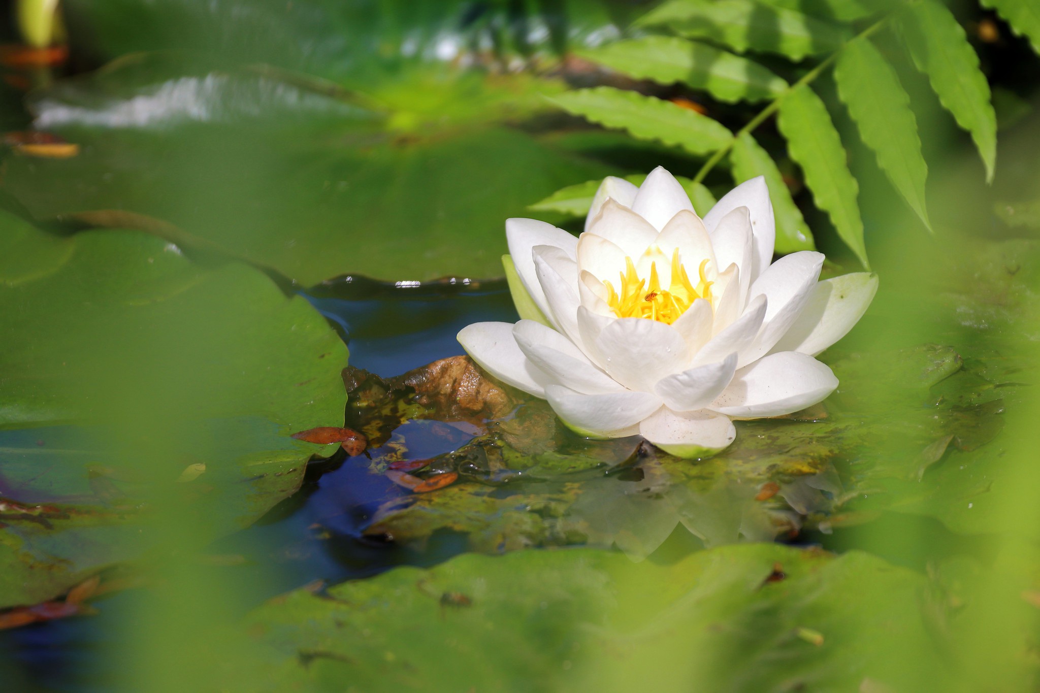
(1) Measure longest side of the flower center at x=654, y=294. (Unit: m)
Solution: ~0.030 m
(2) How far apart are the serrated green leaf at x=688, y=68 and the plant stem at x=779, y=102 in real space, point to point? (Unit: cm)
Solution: ~3.7 cm
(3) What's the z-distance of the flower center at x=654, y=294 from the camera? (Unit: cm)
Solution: ~26.2 cm
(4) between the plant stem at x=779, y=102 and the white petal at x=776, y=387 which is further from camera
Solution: the plant stem
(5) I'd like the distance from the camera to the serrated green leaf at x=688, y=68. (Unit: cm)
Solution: ~34.4 cm
